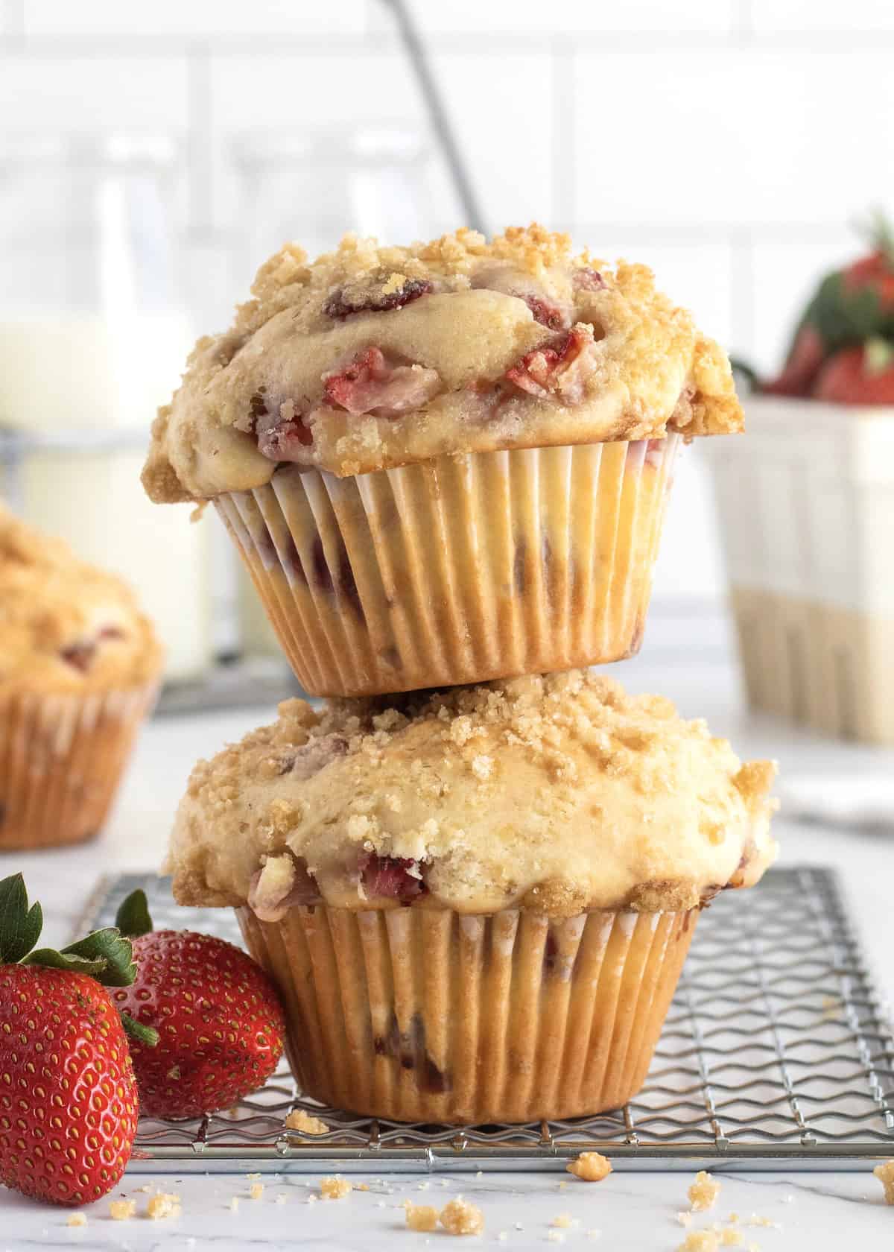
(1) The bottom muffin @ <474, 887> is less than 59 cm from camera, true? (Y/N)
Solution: Y
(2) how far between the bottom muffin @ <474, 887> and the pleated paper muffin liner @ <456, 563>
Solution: Around 5.1 cm
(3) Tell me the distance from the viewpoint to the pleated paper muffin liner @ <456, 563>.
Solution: Around 40.1 cm
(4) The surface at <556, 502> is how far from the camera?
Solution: Around 40.0 cm
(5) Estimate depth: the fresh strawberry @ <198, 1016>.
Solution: Around 38.6 cm
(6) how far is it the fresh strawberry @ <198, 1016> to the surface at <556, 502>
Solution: Around 9.1 cm
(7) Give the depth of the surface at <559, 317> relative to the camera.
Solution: Around 39.1 cm
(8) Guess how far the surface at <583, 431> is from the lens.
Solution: Around 38.5 cm
